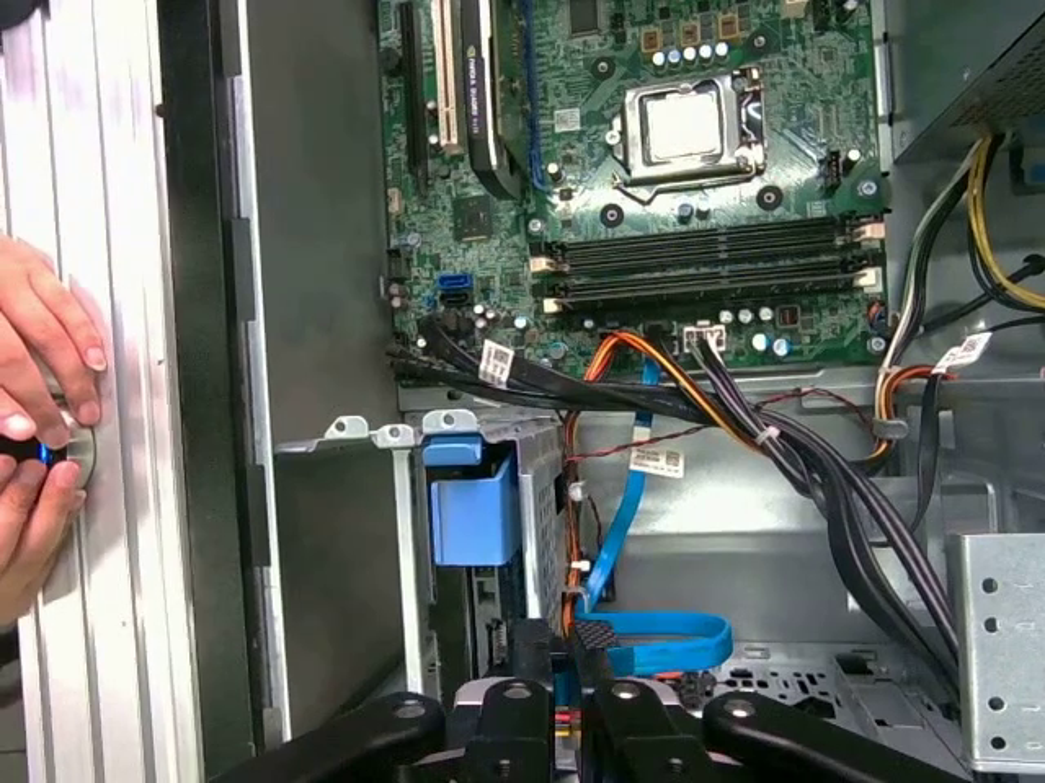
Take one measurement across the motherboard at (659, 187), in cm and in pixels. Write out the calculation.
Actual span: about 24.8 cm
Edges: (387, 187), (887, 187)
Apparent span = 887 - 387 = 500 px
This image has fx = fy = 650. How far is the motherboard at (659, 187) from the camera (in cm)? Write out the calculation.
Distance = focal length * actual span / apparent span = 650 * 24.8 / 500 = 32.2 cm
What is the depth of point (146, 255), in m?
0.409
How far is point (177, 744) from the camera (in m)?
0.408
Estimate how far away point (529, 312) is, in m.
0.334
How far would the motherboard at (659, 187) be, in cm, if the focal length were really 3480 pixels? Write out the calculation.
Distance = focal length * actual span / apparent span = 3480 * 24.8 / 500 = 172.6 cm
